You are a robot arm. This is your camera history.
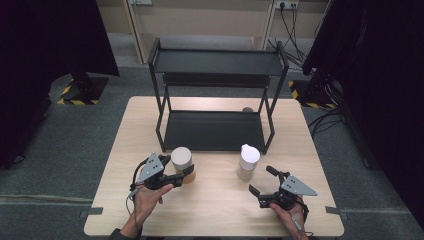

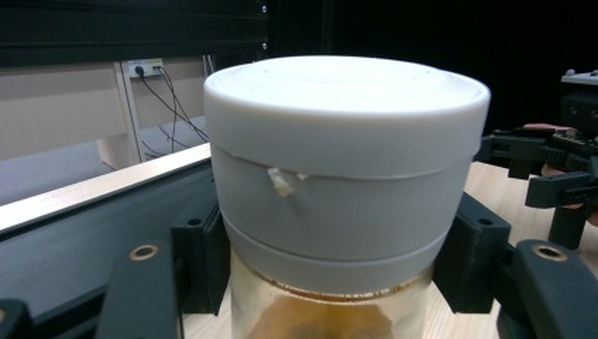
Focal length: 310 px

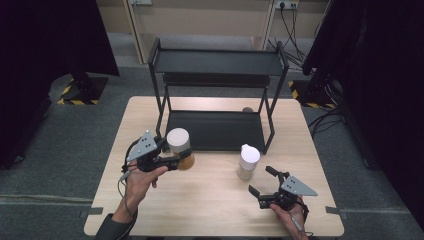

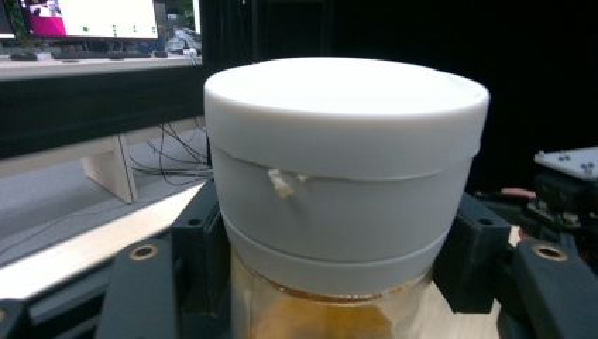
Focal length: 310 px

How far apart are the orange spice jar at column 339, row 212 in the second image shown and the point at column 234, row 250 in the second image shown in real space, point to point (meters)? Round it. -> 0.03
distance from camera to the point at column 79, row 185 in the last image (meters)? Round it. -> 1.92
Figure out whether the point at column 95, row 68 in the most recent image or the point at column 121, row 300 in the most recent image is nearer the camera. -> point at column 121, row 300 in the most recent image
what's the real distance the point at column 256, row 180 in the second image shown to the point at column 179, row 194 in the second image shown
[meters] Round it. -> 0.35
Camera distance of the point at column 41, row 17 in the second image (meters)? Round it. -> 0.28
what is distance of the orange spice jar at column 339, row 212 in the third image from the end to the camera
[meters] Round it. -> 0.05
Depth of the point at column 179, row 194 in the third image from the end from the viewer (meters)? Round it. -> 0.38
